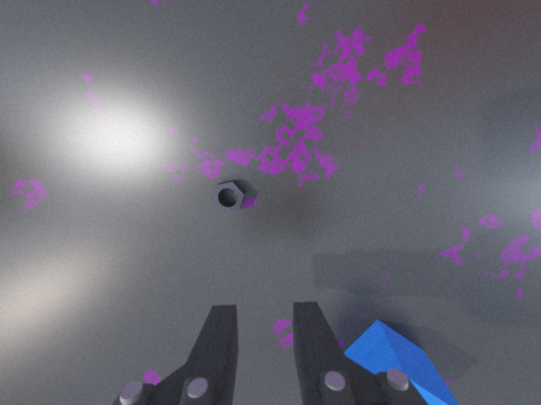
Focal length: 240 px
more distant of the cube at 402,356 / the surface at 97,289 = the surface at 97,289
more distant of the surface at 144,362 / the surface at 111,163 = the surface at 144,362
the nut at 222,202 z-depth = 136 millimeters
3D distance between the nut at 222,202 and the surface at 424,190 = 111 millimeters
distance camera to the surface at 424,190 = 131 millimeters
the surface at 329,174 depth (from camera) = 133 millimeters
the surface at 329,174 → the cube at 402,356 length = 108 millimeters
